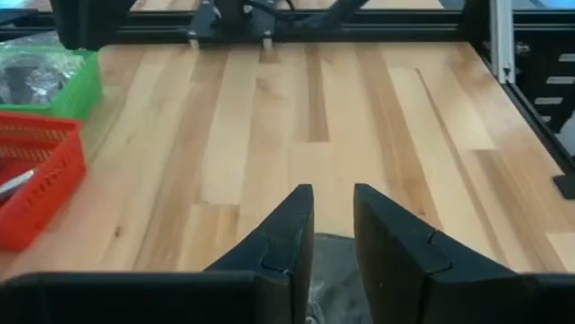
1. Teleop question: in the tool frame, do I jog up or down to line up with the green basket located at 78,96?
In gripper coordinates, the vertical direction toward the green basket located at 78,96 is down.
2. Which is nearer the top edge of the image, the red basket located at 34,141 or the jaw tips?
The red basket located at 34,141 is nearer the top of the image than the jaw tips.
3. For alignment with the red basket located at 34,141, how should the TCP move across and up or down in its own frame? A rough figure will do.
The in-plane displacement from the gripper axis to the red basket located at 34,141 amounts to 27 cm to the left and 6 cm down.
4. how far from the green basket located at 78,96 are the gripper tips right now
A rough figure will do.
Around 38 cm to the green basket located at 78,96.
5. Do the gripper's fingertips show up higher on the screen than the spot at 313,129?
No.
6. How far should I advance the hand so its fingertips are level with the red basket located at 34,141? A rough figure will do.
About 22 cm along the axis.
